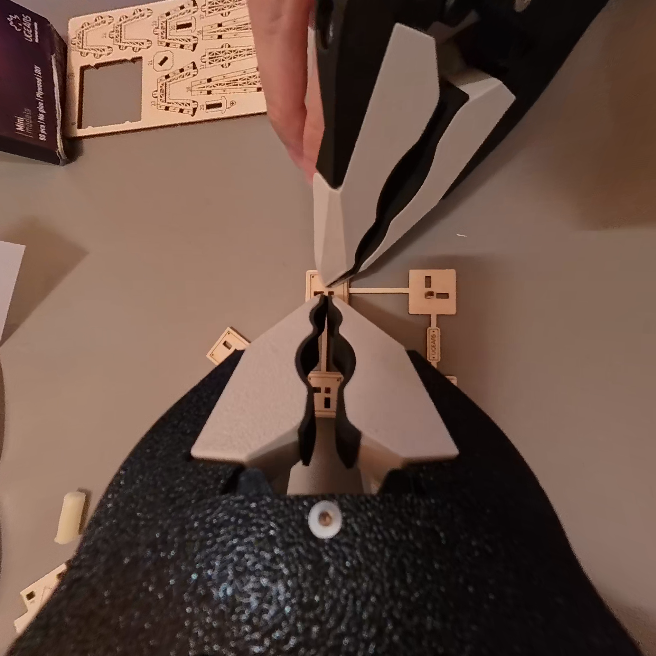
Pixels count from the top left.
depth at point (640, 581) - 134 millimetres
point (25, 188) depth - 195 millimetres
point (60, 189) depth (from camera) - 192 millimetres
spatial distance point (60, 189) to point (25, 188) - 28 millimetres
depth of point (419, 414) - 74 millimetres
lens-to-point (423, 451) distance - 65 millimetres
point (462, 121) z distance from camera - 95 millimetres
camera depth of point (211, 143) - 182 millimetres
